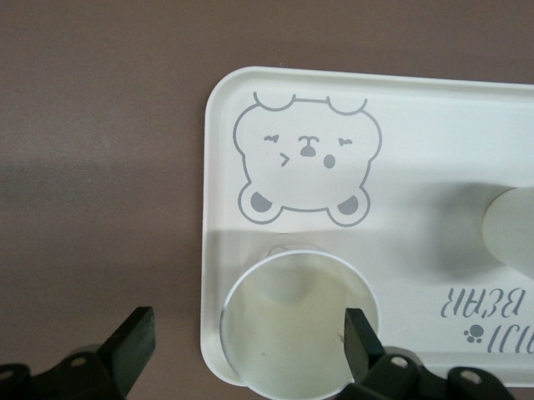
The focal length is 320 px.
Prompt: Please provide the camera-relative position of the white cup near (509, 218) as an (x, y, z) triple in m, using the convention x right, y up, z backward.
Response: (0.159, -0.010, -0.213)

